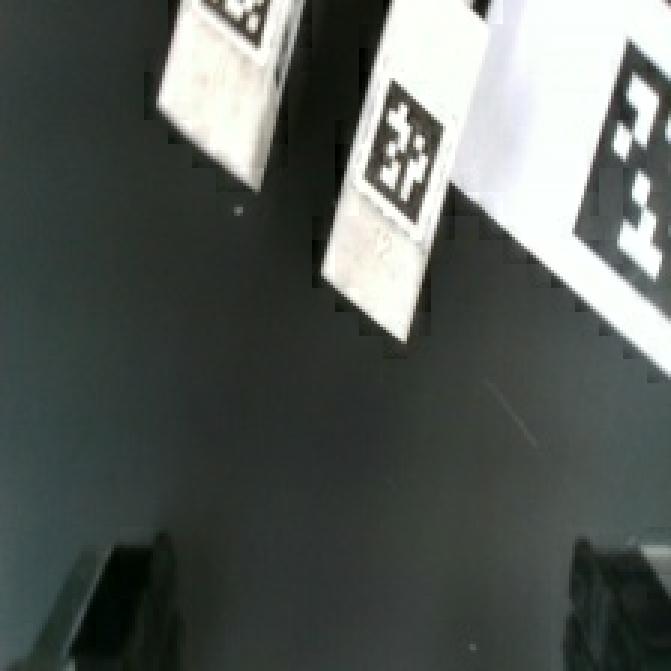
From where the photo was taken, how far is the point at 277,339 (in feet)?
0.59

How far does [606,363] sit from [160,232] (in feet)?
0.58

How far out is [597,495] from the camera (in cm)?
19.1

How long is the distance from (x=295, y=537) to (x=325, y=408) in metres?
0.03

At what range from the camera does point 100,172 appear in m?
0.17

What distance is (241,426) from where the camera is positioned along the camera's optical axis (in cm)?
18.2

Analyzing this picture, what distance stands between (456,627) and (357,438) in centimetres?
5.9

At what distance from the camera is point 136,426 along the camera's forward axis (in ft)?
0.59

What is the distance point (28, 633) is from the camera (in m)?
0.18

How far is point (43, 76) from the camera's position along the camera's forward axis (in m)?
0.17

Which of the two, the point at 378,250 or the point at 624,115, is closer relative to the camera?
the point at 378,250

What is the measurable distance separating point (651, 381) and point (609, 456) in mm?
24

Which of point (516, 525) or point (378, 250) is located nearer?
point (378, 250)

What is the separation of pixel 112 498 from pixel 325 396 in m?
0.08

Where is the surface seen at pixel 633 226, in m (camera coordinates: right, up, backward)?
(0.116, 0.023, -0.188)

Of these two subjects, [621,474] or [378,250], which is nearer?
[378,250]

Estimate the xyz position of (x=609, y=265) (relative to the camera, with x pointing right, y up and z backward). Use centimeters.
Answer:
(10.6, 1.4, -18.8)

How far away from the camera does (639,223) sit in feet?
0.62

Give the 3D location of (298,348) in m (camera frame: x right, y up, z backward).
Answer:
(-0.016, -0.004, -0.182)

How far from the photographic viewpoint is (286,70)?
0.18 meters

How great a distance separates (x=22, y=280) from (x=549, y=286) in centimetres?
20.0
